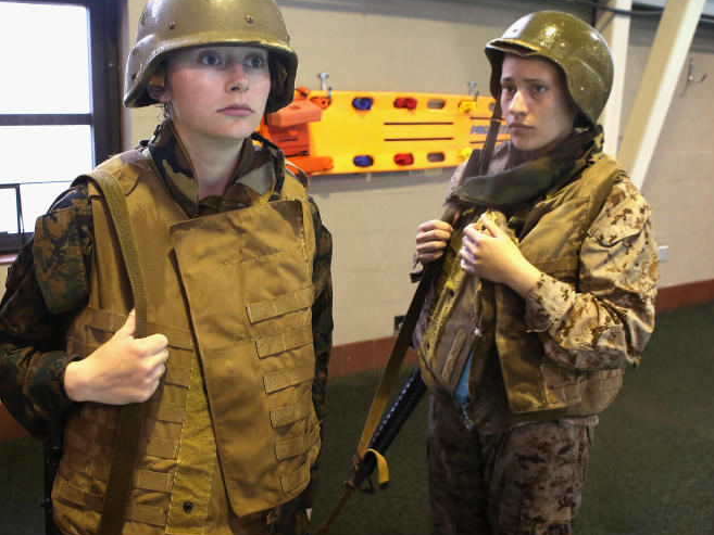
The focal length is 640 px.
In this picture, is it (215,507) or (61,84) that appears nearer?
(215,507)

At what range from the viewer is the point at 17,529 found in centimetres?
212

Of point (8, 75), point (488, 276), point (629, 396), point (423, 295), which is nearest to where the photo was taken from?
point (488, 276)

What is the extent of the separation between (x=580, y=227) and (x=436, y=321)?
1.26ft

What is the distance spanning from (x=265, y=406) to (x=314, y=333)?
0.91 feet

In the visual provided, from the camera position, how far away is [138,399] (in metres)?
0.88

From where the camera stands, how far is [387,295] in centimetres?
365

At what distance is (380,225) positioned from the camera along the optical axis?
3.54 meters

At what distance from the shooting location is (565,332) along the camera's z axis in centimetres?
126

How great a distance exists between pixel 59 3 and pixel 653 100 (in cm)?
318

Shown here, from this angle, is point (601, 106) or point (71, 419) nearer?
point (71, 419)

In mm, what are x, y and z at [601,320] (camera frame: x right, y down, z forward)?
(461, 102, 1267)

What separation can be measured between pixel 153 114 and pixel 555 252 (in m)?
1.99

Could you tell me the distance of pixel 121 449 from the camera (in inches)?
35.5

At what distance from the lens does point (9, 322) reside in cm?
95

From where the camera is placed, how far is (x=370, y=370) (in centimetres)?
370

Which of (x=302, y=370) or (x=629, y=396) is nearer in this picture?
(x=302, y=370)

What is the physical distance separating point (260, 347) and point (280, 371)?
59 millimetres

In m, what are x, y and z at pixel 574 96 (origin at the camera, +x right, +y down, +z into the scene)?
(0.44, -0.35, 1.36)

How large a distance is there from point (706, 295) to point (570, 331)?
193 inches

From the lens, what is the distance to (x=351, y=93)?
3.18 m

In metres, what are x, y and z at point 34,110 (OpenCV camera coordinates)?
(-1.38, -0.67, 2.62)

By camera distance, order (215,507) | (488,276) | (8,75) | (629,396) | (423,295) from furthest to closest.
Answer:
1. (629,396)
2. (8,75)
3. (423,295)
4. (488,276)
5. (215,507)
